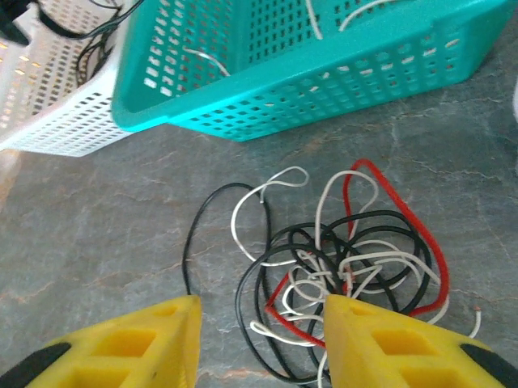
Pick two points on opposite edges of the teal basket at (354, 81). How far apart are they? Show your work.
Real size ≈ 23.7 cm
Edge pixels: (120, 70), (474, 70)
Size in pixels = 474 − 120 = 354 px
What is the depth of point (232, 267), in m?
0.255
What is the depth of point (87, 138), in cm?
36.5
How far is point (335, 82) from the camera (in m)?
0.185
